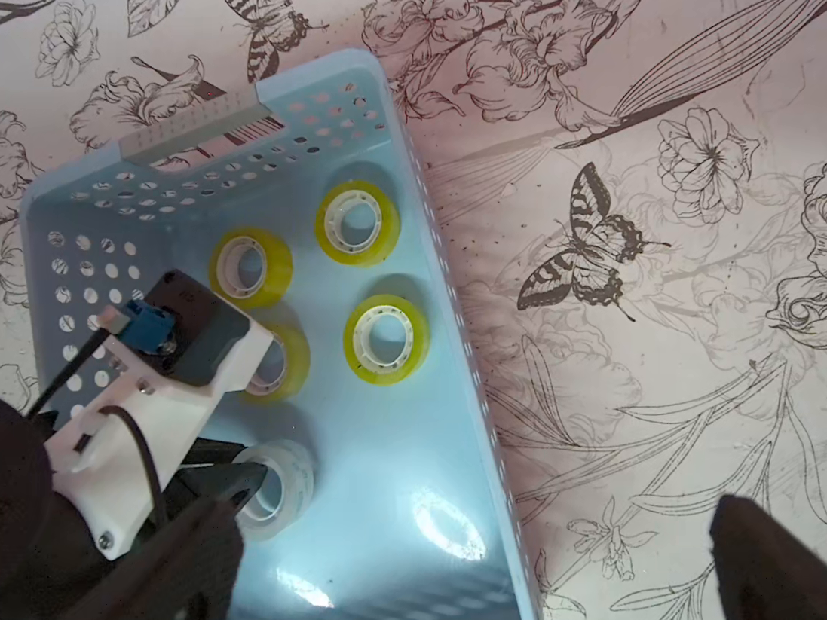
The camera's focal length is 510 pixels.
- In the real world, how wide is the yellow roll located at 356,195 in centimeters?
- 5.2 centimeters
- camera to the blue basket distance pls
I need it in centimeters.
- 29.1 centimeters
